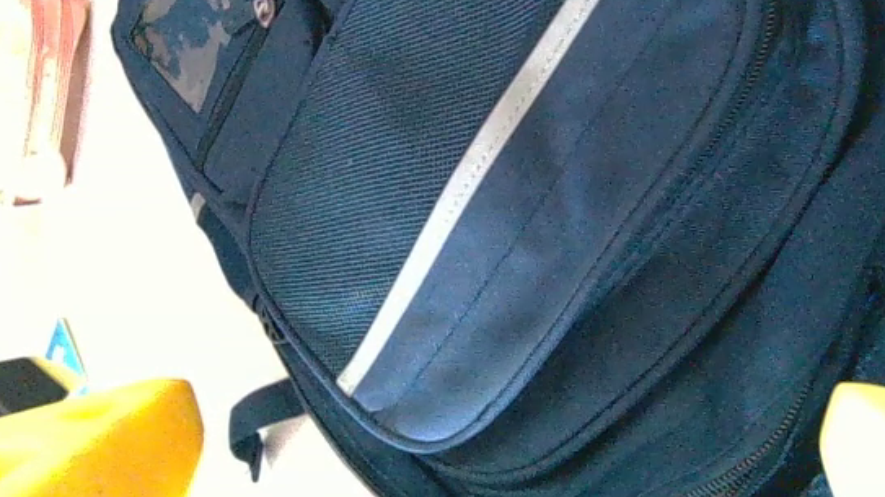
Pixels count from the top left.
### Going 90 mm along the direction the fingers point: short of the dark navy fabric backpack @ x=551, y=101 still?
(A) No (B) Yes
(B)

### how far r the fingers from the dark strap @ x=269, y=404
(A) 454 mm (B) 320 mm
(B)

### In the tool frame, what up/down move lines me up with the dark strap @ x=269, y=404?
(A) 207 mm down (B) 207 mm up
(A)

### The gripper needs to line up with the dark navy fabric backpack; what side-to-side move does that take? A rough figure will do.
13 mm right

